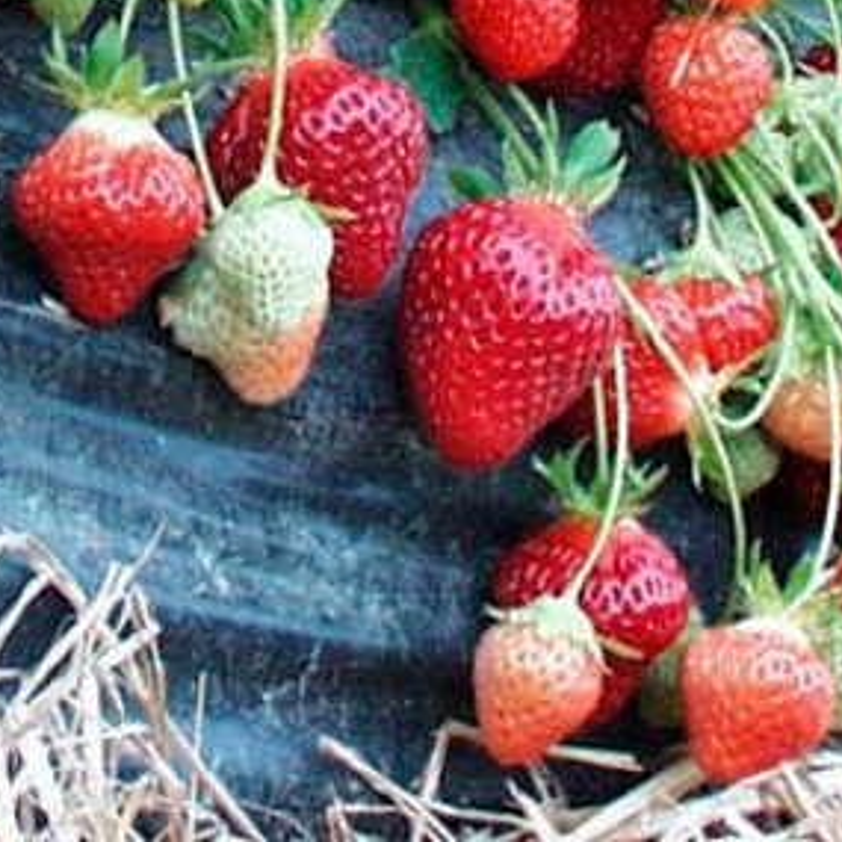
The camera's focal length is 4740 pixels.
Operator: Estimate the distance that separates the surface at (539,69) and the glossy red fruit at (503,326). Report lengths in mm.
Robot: 81mm
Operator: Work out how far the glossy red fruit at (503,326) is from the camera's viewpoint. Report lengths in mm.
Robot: 782mm
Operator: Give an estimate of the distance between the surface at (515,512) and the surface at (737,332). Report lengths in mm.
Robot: 49mm
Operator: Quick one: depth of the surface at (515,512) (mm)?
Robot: 810mm
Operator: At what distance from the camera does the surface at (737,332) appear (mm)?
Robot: 815mm
